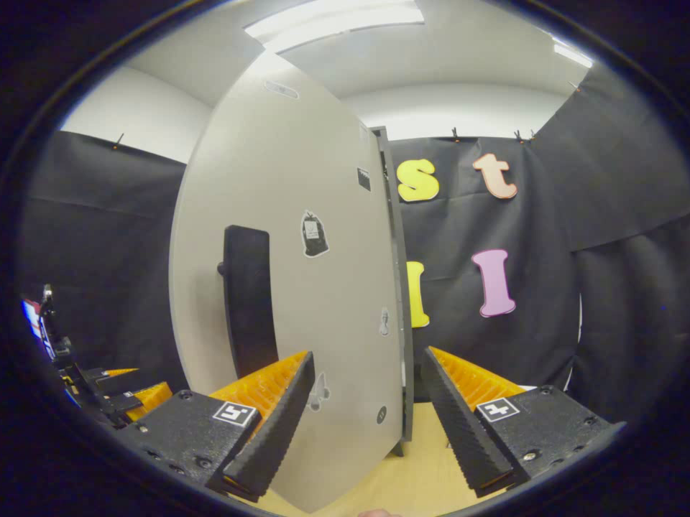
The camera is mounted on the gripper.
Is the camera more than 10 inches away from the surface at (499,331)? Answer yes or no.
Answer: yes
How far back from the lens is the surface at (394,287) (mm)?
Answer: 395 millimetres
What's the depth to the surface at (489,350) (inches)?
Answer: 26.7 inches
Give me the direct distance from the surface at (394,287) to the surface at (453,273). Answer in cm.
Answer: 53.1 centimetres
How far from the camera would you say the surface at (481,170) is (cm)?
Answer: 82.3 centimetres
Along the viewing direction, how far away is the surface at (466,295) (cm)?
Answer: 76.4 centimetres
